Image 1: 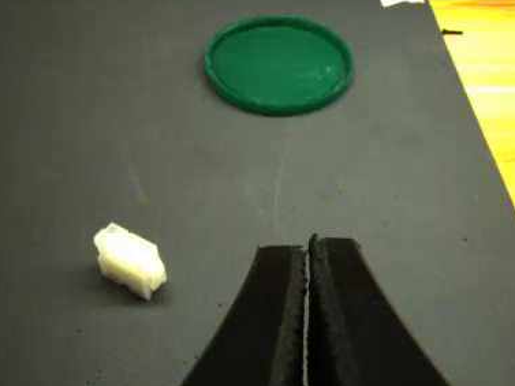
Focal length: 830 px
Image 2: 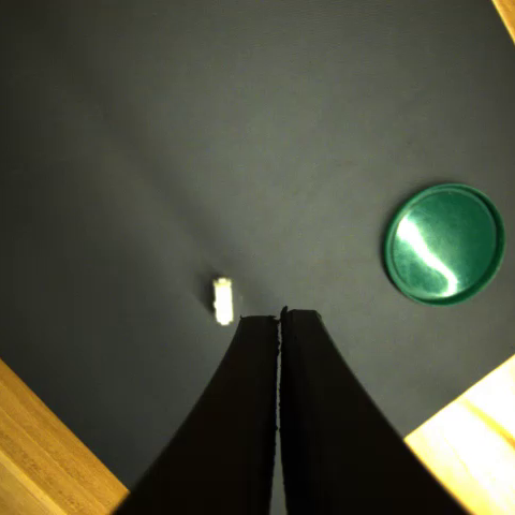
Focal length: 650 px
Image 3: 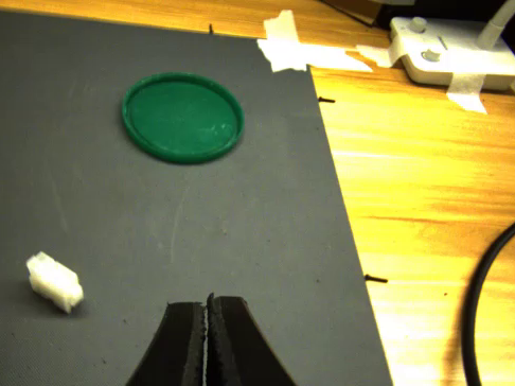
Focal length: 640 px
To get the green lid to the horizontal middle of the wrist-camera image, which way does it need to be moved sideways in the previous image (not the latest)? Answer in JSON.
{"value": "left"}

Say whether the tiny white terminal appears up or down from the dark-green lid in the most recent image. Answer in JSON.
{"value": "down"}

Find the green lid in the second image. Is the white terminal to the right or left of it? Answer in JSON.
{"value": "left"}

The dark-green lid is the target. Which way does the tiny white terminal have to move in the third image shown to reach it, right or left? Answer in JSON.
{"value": "right"}

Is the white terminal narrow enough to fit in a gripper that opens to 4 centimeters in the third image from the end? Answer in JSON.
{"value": true}

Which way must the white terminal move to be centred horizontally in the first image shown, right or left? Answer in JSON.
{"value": "right"}

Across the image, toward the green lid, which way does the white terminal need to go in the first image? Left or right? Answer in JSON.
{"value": "right"}

